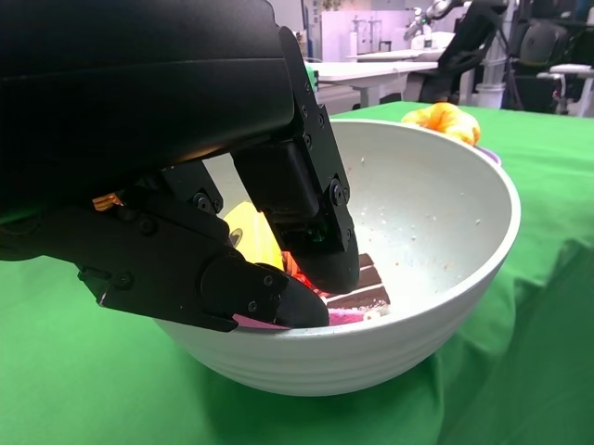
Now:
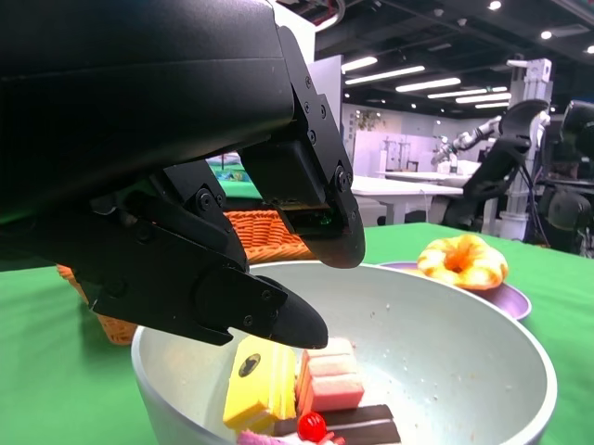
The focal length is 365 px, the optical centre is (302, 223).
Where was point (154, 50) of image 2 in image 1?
on the gripper
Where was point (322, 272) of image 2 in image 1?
hidden
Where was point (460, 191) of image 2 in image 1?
[435, 65]
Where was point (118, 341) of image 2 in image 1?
hidden
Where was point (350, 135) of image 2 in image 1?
[315, 19]
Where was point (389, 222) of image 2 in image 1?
[364, 106]
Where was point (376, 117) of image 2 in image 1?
out of view
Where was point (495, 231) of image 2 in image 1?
[471, 105]
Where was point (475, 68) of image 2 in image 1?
out of view
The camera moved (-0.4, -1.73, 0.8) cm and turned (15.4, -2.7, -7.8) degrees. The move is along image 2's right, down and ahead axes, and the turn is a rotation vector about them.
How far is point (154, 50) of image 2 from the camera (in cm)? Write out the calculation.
Same point in image 1: it moves with the camera, so can't triangulate
Depth by eye ≈ 6.2 cm
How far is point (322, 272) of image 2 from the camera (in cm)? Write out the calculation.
Same point in image 1: hidden, so can't triangulate
Depth by eye ≈ 28.2 cm
